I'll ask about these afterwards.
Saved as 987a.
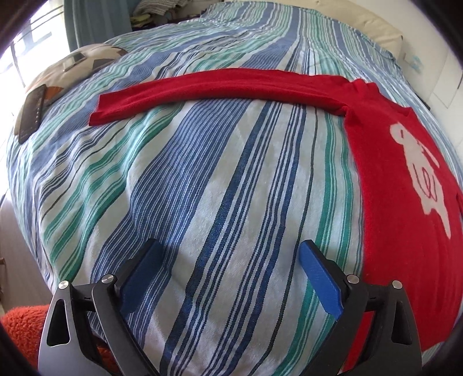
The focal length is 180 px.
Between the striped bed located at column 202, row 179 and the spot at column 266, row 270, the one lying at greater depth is the striped bed located at column 202, row 179.
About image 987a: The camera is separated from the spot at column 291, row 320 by 0.079 m.
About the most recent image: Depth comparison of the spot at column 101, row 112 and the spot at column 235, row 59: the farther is the spot at column 235, row 59.
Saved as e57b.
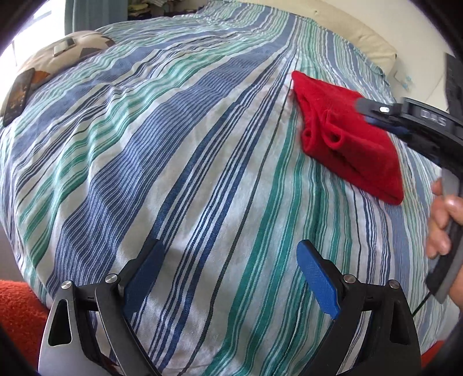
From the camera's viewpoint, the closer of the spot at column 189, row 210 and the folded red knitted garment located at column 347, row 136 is the spot at column 189, row 210.
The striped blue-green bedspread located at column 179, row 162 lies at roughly 0.137 m from the camera.
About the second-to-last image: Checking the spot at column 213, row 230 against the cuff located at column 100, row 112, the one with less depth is the spot at column 213, row 230.
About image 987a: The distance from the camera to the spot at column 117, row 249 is 0.094 m.
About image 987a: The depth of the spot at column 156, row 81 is 0.191 m.
